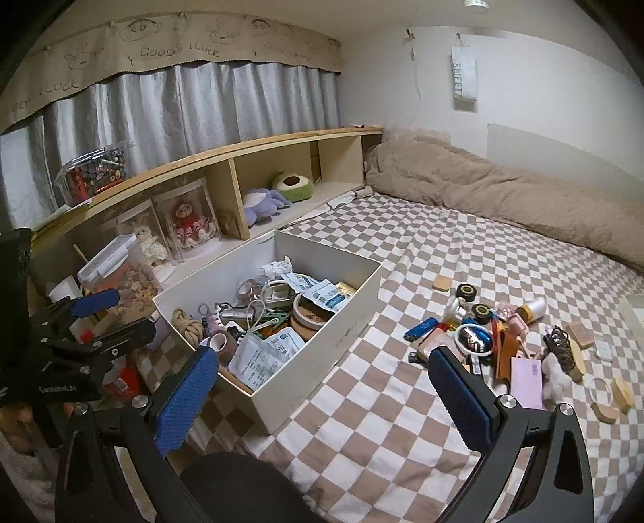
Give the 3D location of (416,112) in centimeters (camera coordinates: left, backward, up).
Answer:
(-49.7, -105.8, 89.0)

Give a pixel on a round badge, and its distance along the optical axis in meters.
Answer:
(475,340), 0.366 meters

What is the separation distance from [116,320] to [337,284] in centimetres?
43.3

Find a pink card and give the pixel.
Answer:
(527, 382)

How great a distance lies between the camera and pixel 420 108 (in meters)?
1.03

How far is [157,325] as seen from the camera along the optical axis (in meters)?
0.41

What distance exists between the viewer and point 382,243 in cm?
71.5

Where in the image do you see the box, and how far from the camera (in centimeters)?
(322, 358), 32.6 centimeters

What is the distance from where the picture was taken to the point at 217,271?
445 mm

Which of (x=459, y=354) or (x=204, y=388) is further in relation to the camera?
(x=459, y=354)

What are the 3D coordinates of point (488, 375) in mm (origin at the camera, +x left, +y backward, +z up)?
(-268, -317, -162)

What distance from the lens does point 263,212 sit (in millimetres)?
775

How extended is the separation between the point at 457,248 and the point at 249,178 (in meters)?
0.80

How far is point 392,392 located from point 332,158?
3.713 ft

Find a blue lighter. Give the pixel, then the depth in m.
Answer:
[421, 328], 0.433 m

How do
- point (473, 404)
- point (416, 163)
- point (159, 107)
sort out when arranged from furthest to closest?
1. point (416, 163)
2. point (159, 107)
3. point (473, 404)

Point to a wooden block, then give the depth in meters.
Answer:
(443, 283), 0.548 meters

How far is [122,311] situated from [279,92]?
1107mm

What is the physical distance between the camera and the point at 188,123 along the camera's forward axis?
2.212 ft

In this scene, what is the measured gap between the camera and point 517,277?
1.707 ft

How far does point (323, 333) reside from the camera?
298 millimetres

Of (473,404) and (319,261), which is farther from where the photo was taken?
(319,261)
